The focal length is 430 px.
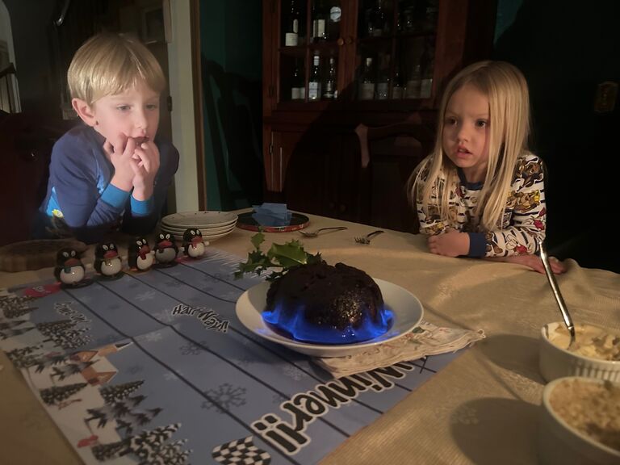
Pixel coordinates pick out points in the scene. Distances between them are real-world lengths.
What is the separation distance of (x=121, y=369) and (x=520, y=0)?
2.29 meters

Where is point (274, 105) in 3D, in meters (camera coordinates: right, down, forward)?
(-0.20, -0.74, 2.50)

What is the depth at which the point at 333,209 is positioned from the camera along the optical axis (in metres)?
2.39

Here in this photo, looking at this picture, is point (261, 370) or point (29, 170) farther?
point (29, 170)

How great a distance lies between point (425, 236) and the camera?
1229mm

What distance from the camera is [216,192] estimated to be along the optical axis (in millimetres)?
2705

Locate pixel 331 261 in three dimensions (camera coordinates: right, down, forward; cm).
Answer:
(5, 7, 99)

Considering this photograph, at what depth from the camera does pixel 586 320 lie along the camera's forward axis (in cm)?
70

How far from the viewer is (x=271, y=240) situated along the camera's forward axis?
115cm

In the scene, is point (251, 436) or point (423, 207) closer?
point (251, 436)

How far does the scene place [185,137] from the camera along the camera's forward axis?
4.61 feet

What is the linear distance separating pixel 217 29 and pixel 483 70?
1836 mm

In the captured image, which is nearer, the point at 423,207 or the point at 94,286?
the point at 94,286

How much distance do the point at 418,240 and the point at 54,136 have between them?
0.96 meters

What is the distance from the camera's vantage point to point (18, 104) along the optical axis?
3.19ft

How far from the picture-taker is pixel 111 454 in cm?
39

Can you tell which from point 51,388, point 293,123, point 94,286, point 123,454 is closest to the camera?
point 123,454

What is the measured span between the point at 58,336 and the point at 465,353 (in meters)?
0.58

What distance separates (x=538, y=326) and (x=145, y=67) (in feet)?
3.51

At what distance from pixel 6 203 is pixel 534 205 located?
4.35 ft

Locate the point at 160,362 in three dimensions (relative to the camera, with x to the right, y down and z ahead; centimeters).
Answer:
(-19, 17, 55)

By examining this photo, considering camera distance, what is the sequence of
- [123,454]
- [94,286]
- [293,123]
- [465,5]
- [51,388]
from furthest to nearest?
[293,123]
[465,5]
[94,286]
[51,388]
[123,454]

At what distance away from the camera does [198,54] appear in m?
1.48
